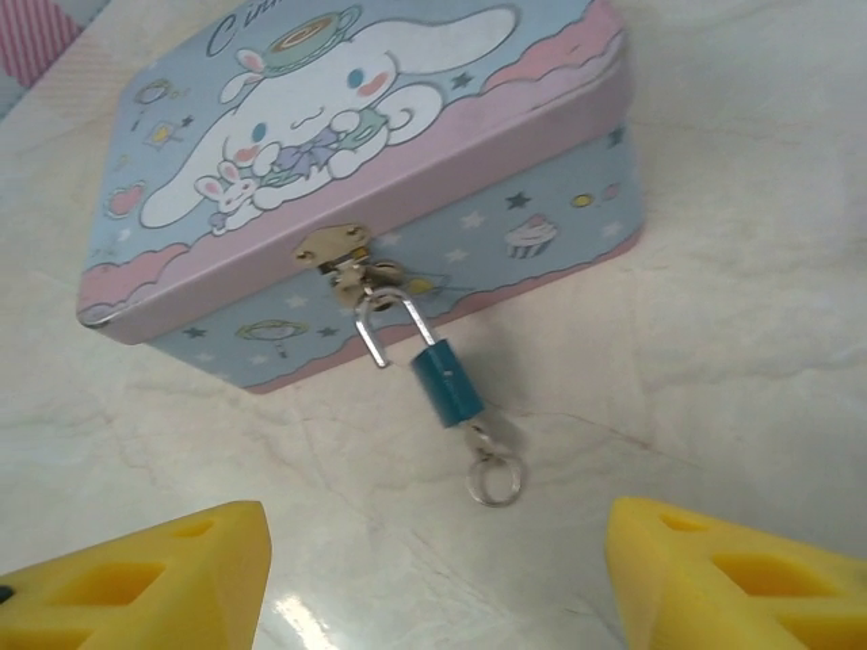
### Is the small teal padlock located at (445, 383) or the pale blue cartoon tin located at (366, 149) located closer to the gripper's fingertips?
the small teal padlock

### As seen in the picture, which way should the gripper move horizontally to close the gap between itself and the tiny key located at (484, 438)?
right

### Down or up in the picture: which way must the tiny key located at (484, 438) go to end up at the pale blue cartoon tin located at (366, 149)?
up

